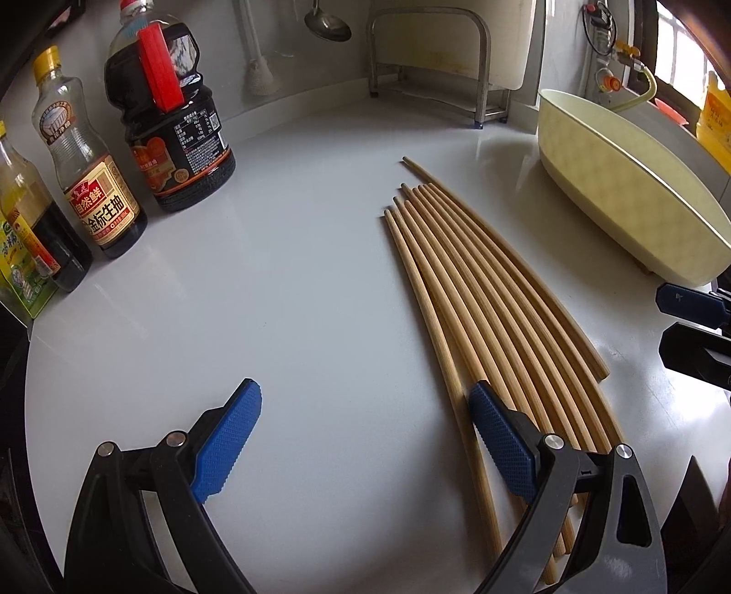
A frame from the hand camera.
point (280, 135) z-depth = 311 mm
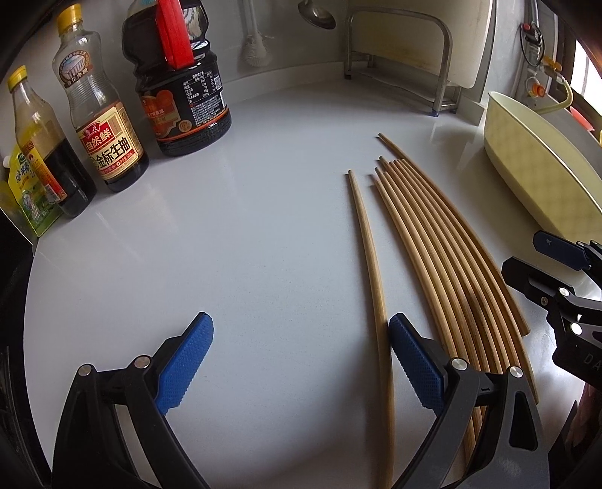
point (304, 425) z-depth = 91 mm
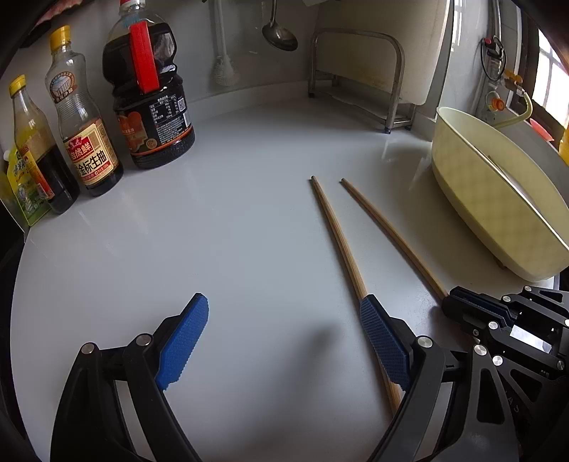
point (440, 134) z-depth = 179 mm
